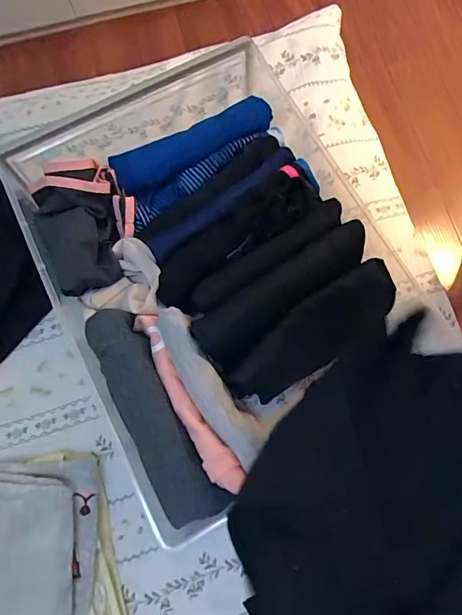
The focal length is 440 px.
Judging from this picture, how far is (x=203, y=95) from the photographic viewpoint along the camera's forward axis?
24.45 inches

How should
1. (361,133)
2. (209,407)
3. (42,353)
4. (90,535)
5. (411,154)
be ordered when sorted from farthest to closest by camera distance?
(411,154), (361,133), (42,353), (90,535), (209,407)

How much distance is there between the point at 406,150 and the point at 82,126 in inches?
51.07

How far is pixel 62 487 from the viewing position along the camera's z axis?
44.4 centimetres

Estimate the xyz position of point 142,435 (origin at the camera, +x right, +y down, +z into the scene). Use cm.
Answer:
(-8.1, 11.7, 40.2)

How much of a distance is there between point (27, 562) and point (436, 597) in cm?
36.2

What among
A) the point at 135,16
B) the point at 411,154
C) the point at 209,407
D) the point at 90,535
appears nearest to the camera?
the point at 209,407

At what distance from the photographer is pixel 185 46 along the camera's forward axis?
4.691 ft

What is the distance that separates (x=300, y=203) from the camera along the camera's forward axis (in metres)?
0.46

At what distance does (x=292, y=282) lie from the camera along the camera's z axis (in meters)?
0.44

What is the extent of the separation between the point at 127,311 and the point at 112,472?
192mm

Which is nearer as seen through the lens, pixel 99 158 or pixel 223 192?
pixel 223 192

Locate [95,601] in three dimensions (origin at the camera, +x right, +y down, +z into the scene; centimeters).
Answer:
(-13.6, 29.5, 44.3)

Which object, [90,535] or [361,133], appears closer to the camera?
[90,535]

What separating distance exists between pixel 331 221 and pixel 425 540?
0.976 feet

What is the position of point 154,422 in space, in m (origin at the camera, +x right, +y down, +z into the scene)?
(-0.070, 0.105, 0.405)

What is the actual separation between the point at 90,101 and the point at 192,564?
61.8 cm

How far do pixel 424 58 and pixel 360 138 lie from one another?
0.98 metres

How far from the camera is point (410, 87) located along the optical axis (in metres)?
1.36

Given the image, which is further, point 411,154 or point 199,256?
point 411,154

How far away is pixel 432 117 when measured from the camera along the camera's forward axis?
1.46 m

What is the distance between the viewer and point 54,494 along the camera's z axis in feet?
1.44

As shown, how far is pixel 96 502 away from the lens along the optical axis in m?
0.47
